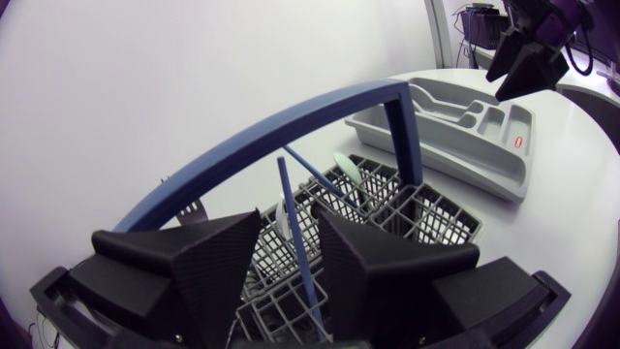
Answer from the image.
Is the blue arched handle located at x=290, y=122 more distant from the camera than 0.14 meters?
no

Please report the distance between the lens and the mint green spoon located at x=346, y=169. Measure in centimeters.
approx. 17.6 centimeters

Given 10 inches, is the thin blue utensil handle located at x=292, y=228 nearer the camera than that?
yes

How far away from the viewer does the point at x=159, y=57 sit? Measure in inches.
approx. 16.5 inches

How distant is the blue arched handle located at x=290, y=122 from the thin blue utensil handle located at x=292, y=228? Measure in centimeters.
approx. 5.8 centimeters

